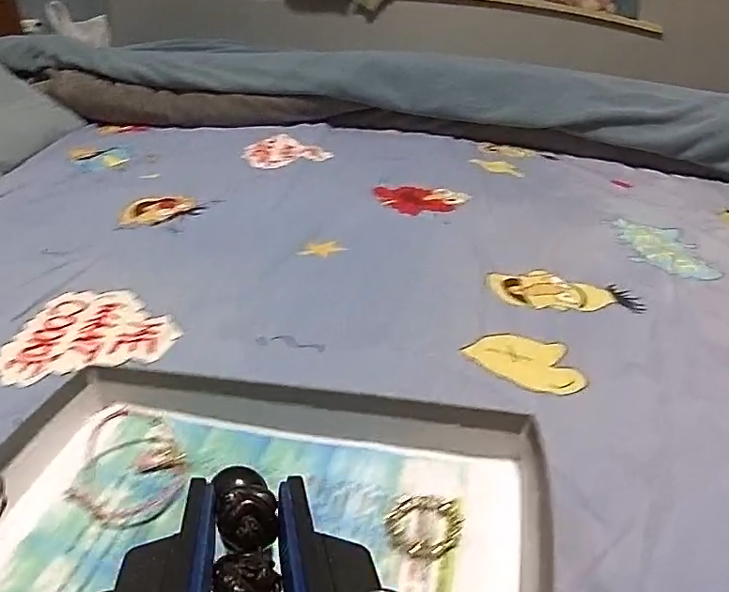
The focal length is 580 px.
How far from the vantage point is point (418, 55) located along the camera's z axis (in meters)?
1.133

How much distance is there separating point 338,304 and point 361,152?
1.737 feet

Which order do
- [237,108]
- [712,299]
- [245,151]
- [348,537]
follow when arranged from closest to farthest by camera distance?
[348,537] → [712,299] → [245,151] → [237,108]

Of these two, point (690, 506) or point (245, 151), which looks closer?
point (690, 506)

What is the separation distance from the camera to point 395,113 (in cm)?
111.9

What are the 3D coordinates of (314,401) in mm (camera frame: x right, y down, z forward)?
(-29, 62, 337)

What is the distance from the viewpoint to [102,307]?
0.482 metres

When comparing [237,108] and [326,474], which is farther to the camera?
[237,108]

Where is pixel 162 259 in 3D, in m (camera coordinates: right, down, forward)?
(-0.212, -0.041, 0.584)

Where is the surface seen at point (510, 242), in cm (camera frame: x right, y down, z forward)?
(16.9, -6.2, 65.1)

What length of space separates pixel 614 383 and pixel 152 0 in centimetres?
239.5

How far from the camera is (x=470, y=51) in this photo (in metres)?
2.090

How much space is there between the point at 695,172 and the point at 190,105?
1.036 m

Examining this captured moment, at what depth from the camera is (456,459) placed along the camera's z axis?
32.9cm

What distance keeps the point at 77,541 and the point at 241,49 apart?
137.6 cm

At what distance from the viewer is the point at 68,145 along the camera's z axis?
3.246 feet

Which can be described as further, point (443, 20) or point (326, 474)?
point (443, 20)

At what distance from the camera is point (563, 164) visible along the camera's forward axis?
0.987m

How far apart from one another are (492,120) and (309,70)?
14.84 inches

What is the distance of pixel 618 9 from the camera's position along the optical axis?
1.943 meters

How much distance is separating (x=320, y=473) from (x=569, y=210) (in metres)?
0.587

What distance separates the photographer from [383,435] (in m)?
0.336

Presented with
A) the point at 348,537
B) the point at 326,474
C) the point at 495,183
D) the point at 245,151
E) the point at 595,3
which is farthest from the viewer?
the point at 595,3
